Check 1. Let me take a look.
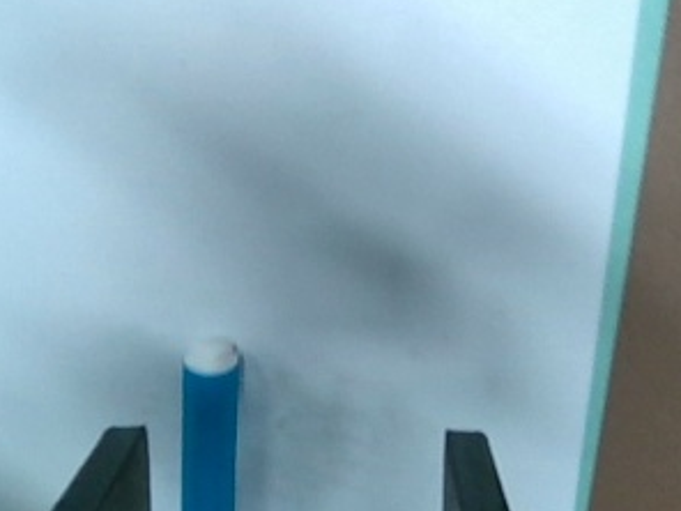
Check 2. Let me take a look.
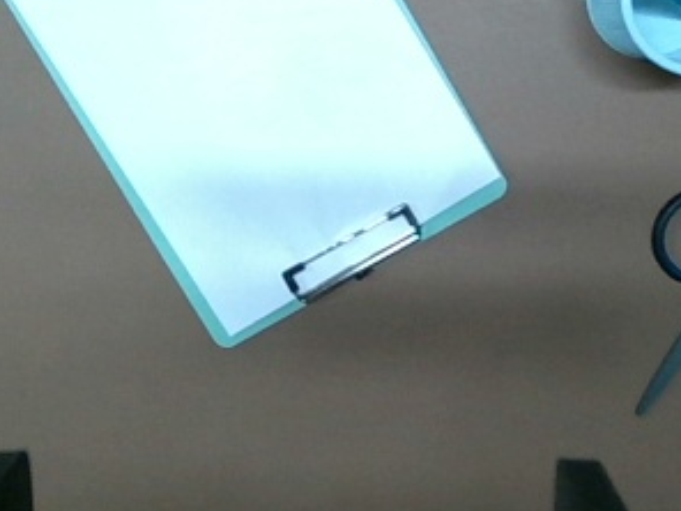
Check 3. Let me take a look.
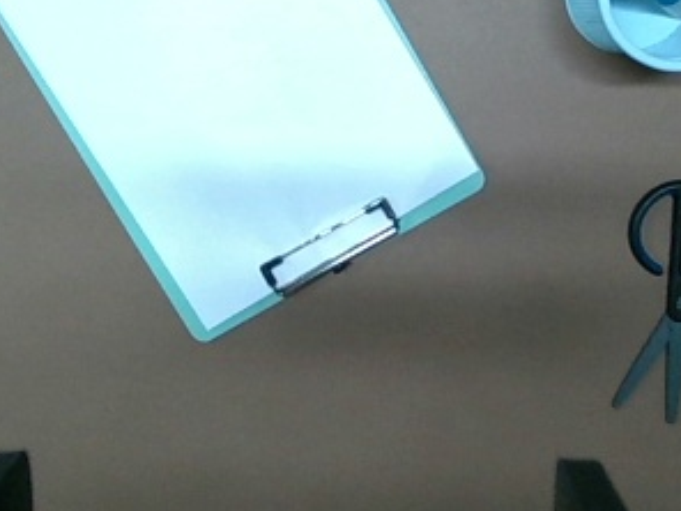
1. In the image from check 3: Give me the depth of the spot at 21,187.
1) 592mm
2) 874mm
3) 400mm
1) 592mm
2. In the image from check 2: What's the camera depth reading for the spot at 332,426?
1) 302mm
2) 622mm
2) 622mm
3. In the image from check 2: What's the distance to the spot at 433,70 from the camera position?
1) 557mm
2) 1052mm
1) 557mm
